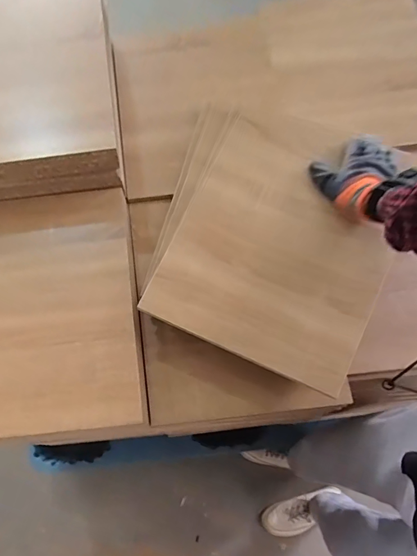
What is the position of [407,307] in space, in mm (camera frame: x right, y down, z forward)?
(334, 63, 744)

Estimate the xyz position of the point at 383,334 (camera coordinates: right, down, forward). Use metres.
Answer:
(0.294, 0.107, 0.729)

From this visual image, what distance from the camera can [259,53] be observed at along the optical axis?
959 mm

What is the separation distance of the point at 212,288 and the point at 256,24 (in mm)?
680

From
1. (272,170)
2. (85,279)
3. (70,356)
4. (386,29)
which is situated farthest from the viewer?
(386,29)

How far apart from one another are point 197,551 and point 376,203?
3.420ft

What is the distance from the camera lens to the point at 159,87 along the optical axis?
2.883 ft

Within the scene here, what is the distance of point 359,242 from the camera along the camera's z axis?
2.288ft

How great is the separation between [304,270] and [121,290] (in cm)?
29.3

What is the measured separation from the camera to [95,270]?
2.216 ft

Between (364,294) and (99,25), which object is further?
(99,25)

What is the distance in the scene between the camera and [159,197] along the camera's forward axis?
2.592ft

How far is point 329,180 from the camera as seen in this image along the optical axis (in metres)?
0.716

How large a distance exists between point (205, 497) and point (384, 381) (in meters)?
0.711

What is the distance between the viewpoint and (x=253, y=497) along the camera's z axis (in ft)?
3.721

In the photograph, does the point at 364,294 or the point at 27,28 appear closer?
the point at 364,294

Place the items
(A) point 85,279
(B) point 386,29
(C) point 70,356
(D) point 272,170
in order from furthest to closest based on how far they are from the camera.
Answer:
(B) point 386,29, (D) point 272,170, (A) point 85,279, (C) point 70,356

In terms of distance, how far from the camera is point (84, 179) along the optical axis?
2.382ft

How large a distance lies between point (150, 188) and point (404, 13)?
648 millimetres

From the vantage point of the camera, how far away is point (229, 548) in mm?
1087

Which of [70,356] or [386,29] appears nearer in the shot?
[70,356]

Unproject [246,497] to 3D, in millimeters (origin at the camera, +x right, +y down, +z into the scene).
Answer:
(114, 664, 1132)

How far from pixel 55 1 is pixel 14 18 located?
8.0 cm
